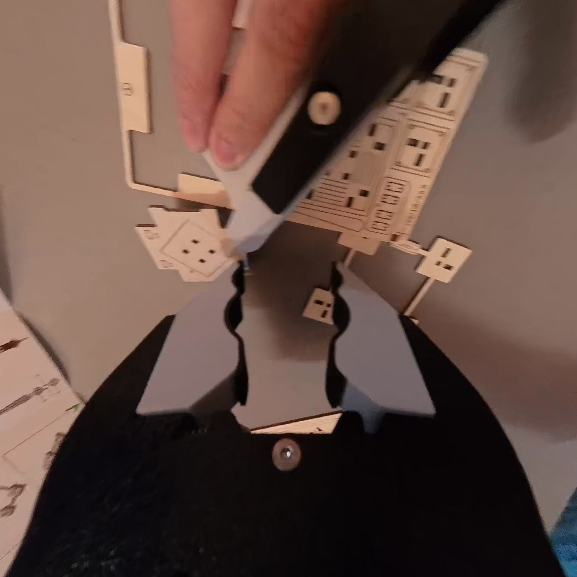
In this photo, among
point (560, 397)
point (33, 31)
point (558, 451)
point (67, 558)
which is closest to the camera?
point (67, 558)

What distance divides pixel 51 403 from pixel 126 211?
183 mm

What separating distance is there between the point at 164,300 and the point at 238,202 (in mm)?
109

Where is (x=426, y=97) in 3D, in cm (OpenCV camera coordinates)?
(6.8, -9.4, 11.9)

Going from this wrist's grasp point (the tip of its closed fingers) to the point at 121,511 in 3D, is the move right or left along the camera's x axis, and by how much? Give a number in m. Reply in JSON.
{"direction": "left", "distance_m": 0.029}

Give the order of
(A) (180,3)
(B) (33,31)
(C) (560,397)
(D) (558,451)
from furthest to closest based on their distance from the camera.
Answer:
(D) (558,451)
(C) (560,397)
(B) (33,31)
(A) (180,3)

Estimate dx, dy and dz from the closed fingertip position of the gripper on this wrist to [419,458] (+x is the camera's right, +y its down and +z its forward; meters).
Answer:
(0.027, 0.050, -0.103)

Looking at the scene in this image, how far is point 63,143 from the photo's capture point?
0.128 m

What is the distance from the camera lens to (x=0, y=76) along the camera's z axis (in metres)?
0.114

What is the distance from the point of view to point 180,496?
4.4 cm

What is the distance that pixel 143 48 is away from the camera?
0.110m

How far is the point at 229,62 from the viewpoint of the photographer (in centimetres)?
11.0

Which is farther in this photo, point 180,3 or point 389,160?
point 389,160

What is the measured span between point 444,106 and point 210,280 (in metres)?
0.164

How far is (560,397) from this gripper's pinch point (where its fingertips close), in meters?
0.297

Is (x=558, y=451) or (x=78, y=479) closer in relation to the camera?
(x=78, y=479)

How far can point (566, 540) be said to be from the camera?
8.047ft

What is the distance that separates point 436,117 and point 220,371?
0.155 metres

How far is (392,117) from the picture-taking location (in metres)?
0.122

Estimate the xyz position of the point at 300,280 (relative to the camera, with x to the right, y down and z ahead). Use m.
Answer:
(0.008, -0.005, 0.168)

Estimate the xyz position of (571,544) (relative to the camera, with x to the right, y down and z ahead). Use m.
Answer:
(2.930, 2.650, 2.507)

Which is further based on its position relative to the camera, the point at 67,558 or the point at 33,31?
the point at 33,31

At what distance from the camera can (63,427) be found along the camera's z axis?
8.27 inches

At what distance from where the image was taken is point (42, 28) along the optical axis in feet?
0.351

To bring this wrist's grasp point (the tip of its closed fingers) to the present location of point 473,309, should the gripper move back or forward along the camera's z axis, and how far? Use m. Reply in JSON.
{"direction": "forward", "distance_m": 0.029}

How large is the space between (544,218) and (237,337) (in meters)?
0.197
